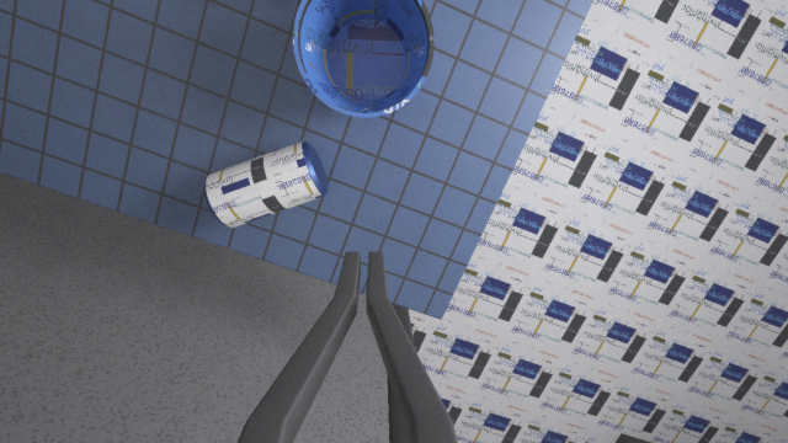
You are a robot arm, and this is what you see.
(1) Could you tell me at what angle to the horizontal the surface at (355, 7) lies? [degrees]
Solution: 80
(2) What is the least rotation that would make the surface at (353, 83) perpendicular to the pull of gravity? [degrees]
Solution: 0
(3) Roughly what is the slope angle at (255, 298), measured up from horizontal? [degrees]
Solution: 90
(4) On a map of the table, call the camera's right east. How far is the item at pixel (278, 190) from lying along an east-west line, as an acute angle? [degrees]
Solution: 19
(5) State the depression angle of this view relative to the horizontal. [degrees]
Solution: 74
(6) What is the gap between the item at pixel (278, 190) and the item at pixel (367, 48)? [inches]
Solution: 2.3
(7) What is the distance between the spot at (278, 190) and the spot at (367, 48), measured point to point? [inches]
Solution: 7.4
